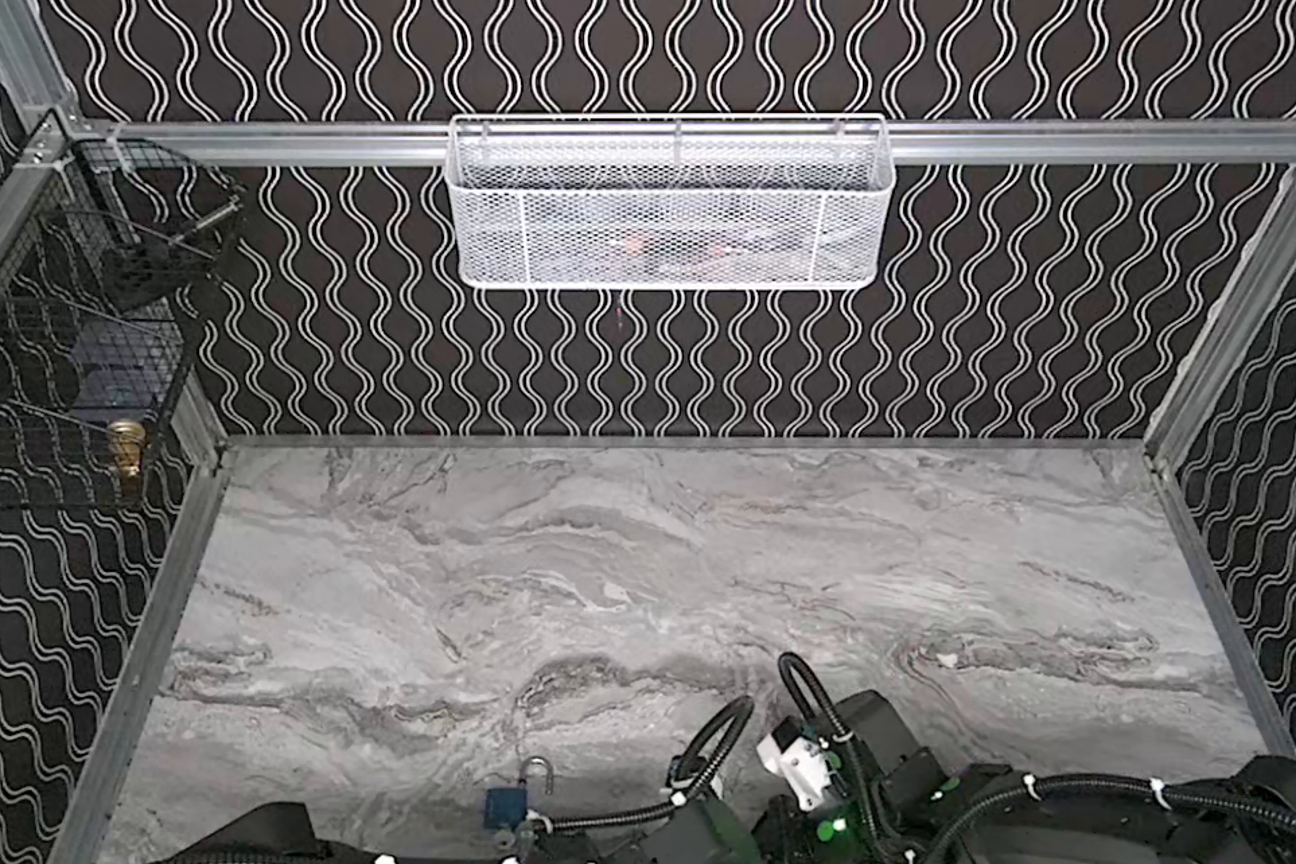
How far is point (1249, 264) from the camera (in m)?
1.050
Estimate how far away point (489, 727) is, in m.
0.985
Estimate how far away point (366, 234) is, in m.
1.053
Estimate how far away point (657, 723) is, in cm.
99.4
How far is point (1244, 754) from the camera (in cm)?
97.0
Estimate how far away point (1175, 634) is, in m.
1.056
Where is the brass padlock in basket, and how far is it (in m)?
(127, 435), 0.826 m
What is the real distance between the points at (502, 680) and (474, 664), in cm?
3.8
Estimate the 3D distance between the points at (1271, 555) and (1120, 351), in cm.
27.8
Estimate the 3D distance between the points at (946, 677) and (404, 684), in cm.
55.1
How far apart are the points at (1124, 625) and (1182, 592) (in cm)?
9.2
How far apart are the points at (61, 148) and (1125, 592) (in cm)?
114.6
